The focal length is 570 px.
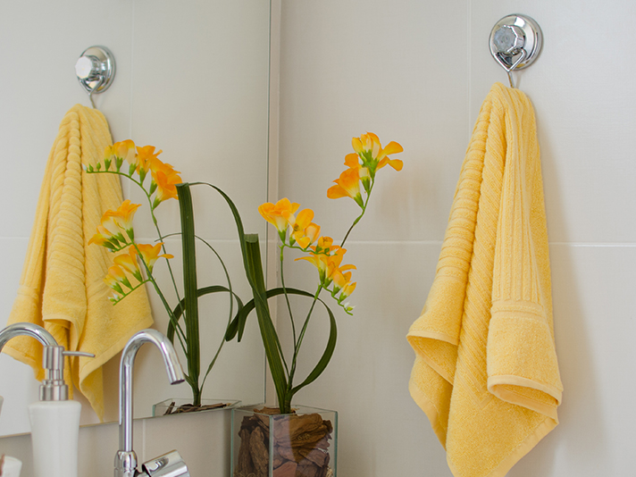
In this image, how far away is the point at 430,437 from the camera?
0.94 m

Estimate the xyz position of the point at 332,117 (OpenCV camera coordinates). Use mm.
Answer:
(30, -244, 1140)

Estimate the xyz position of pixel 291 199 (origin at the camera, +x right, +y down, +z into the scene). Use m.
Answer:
(-0.06, -0.08, 1.21)

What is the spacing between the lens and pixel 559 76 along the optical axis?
82 cm

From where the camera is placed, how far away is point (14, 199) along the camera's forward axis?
2.78 ft

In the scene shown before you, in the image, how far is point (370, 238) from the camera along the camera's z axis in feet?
3.47

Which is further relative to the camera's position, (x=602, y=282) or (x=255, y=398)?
(x=255, y=398)

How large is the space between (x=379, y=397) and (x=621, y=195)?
20.8 inches

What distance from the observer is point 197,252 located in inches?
42.6

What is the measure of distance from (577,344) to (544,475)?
20 centimetres

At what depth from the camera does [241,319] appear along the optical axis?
3.33 feet

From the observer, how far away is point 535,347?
28.4 inches

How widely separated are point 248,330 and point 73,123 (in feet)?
1.68

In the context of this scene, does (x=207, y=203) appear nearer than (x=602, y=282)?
No

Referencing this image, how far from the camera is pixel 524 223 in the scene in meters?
0.77

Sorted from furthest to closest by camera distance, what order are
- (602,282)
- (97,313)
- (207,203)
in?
(207,203) → (97,313) → (602,282)

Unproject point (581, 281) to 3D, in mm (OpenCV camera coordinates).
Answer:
(367, 60, 784)

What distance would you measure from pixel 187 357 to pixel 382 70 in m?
0.64

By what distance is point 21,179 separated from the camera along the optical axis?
2.80ft

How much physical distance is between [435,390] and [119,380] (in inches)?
18.8

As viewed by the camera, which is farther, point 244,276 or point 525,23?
point 244,276

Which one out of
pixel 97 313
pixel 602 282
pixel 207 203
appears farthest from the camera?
pixel 207 203

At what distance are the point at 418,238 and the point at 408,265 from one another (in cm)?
5
